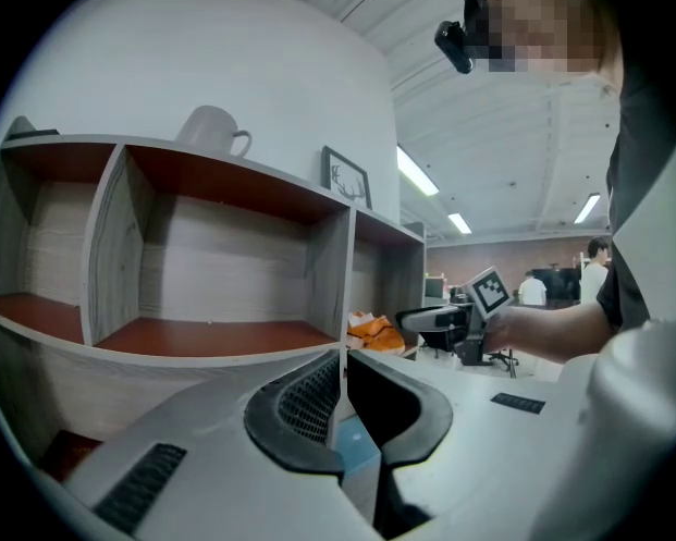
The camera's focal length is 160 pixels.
how about point (263, 149), is it farther than 20 cm from the camera
(Y/N) -> Y
So is point (468, 328) further from the camera than 50 cm, would you say? (Y/N) -> N
Estimate how far from the lens the pack at pixel (376, 332) is. Reply in plain English. -> It's about 29.8 cm away.
I need to know which of point (369, 320) and point (331, 266) is farther from the camera. Reply in plain English. -> Point (369, 320) is the more distant one.
From where this photo was taken, how far away is point (444, 230)? Reply in plain English. -> It's about 381.9 cm away.
point (303, 220) or point (229, 365) nearer to camera
Reply in plain English. -> That's point (229, 365).
Say how far point (263, 149) is from the pack at pixel (376, 332). Reply in plain English. -> They're about 42.8 cm apart.
